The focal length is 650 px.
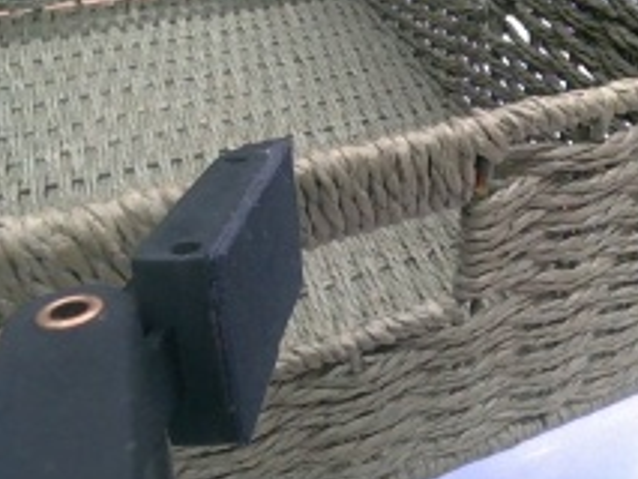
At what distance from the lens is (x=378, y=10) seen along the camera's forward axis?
15.93 inches

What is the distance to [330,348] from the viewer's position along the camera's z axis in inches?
5.49

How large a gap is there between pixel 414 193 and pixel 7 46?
1.200 feet

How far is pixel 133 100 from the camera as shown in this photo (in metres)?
0.354

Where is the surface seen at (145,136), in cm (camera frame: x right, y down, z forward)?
(-8.0, -4.9, 32.8)

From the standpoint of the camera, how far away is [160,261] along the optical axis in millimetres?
76

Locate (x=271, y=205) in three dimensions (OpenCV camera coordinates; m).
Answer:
(-0.006, -0.005, 0.093)

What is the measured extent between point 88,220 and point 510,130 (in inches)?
2.74

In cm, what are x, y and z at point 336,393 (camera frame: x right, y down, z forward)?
(0.5, 3.4, 14.7)

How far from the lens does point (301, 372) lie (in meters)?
0.143

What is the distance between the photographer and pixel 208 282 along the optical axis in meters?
0.076

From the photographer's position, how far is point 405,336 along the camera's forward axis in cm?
14.4

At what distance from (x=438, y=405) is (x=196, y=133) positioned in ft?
0.683

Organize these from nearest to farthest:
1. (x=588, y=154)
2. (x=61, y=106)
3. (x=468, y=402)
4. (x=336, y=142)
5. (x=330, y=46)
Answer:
(x=588, y=154), (x=468, y=402), (x=336, y=142), (x=61, y=106), (x=330, y=46)

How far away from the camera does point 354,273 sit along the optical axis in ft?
0.804

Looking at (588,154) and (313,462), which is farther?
(313,462)

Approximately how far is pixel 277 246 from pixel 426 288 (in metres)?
0.148

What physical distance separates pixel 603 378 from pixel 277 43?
0.285m

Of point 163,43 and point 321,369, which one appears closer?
point 321,369

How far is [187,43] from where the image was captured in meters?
0.400

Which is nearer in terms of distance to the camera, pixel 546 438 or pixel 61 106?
pixel 546 438

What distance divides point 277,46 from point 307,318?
21.5 centimetres

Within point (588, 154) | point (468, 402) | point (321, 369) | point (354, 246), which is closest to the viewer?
point (588, 154)
